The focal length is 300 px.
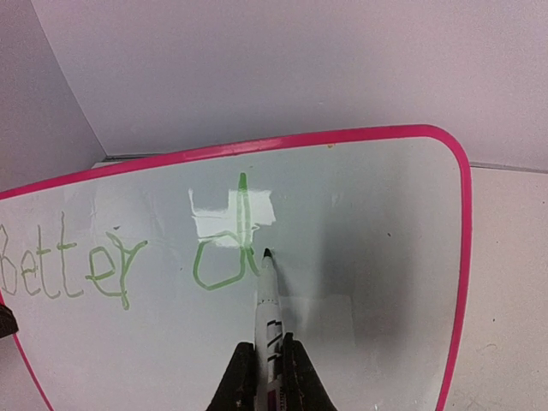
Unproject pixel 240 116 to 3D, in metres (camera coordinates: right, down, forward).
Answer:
(-0.055, -0.177, 0.566)

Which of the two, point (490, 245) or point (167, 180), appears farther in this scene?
point (490, 245)

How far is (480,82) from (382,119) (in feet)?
0.610

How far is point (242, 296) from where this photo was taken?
15.2cm

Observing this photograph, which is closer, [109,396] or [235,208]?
[235,208]

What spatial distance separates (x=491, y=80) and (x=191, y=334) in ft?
1.680

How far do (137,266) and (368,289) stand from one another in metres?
0.130

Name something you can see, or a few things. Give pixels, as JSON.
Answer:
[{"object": "white marker", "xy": [269, 291]}]

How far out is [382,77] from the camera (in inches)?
16.35

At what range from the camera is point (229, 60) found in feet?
1.559

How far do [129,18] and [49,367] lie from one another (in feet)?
1.889

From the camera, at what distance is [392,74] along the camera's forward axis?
405mm

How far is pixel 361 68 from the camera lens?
0.417 m

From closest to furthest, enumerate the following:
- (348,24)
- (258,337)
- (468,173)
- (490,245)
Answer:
(258,337), (468,173), (490,245), (348,24)

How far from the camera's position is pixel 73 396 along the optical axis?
18.9 cm

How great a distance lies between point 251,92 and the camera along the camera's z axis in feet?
1.698

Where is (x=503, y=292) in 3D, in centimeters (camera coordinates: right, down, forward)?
(28.9, 10.6, 27.0)

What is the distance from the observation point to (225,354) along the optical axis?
6.21 inches
